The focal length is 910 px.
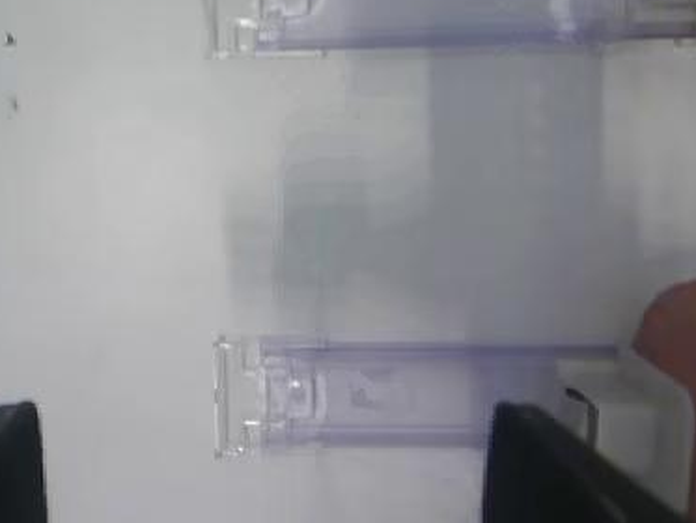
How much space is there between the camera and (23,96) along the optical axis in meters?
0.28

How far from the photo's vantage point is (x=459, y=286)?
0.30 m

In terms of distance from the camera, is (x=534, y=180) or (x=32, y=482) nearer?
(x=32, y=482)

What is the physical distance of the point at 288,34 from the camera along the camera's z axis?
28.2 cm

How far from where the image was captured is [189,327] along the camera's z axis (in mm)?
297

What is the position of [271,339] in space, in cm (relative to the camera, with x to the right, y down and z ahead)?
(-2.5, 2.5, 29.8)

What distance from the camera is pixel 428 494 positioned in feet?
1.01

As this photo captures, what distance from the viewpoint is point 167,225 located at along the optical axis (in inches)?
11.46

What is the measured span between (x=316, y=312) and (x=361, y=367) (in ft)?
0.07

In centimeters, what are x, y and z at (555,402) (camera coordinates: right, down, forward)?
(6.6, 4.5, 30.4)

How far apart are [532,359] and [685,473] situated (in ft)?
0.21

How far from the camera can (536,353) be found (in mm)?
302

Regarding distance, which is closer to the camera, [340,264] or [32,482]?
[32,482]

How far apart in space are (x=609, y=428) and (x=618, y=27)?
0.12 meters

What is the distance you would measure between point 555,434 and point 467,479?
8.08 inches

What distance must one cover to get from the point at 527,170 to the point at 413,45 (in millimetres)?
53

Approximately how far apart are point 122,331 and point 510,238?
0.13 meters

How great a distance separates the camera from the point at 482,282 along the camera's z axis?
0.976 ft

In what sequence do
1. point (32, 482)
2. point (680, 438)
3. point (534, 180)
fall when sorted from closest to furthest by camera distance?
point (32, 482) < point (680, 438) < point (534, 180)

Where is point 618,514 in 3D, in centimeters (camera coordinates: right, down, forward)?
(2.5, 2.4, 9.1)

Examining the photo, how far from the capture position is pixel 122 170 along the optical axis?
0.29 metres

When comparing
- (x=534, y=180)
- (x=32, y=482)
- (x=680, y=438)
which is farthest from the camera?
(x=534, y=180)
